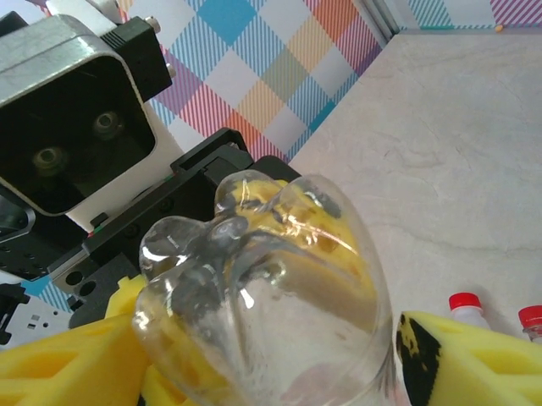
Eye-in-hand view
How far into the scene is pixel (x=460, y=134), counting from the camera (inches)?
19.5 inches

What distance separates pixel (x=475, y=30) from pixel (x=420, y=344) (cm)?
70.0 centimeters

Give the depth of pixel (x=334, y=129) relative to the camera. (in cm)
71.5 centimeters

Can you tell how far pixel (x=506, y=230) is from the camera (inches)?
15.3 inches

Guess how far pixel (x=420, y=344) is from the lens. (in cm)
7.8 centimeters

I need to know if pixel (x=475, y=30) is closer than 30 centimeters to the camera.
no

